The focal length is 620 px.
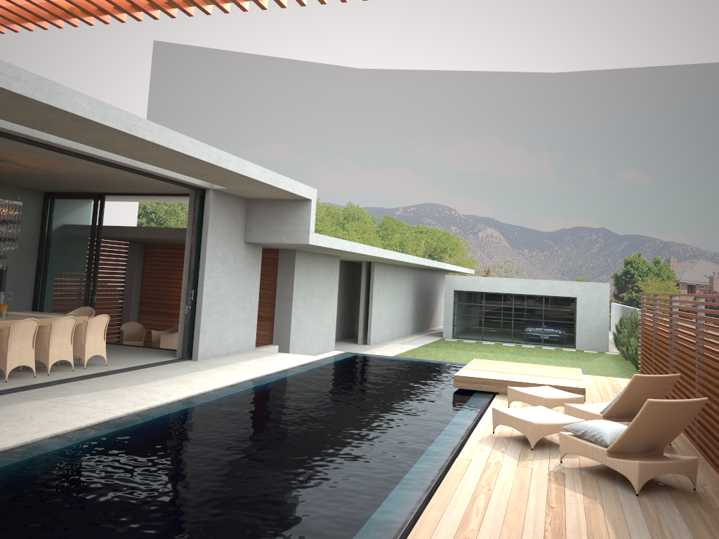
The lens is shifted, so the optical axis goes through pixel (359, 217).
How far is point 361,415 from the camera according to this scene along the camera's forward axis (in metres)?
7.82

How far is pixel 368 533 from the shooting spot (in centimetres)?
419

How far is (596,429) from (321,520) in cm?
292

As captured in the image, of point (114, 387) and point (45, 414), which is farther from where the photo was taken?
point (114, 387)

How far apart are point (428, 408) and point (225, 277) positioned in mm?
5589

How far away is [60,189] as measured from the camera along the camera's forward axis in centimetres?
1355

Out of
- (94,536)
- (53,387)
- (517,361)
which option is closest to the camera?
(94,536)

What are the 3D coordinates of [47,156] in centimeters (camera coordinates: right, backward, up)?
(-468, -931, 92)

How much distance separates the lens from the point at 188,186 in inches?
454

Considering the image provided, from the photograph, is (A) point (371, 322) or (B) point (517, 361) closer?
(B) point (517, 361)

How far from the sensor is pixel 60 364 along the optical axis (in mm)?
10187

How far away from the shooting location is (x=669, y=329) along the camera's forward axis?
8941 millimetres

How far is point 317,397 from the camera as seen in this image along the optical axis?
8.79 m

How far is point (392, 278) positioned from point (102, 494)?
20501mm

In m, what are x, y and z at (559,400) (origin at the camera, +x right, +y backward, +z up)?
(2.65, -8.21, -2.42)

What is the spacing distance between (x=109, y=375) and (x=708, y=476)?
26.4 ft

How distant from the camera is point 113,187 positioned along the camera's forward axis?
41.5 feet

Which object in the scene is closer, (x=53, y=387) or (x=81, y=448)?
(x=81, y=448)

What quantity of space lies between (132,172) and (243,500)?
684 centimetres

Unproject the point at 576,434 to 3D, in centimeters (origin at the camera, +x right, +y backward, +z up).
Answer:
(211, -602, -210)

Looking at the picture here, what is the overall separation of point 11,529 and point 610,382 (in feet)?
34.9

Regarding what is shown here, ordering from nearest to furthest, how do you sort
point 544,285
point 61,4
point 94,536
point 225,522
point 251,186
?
1. point 61,4
2. point 94,536
3. point 225,522
4. point 251,186
5. point 544,285

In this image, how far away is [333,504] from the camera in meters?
4.70
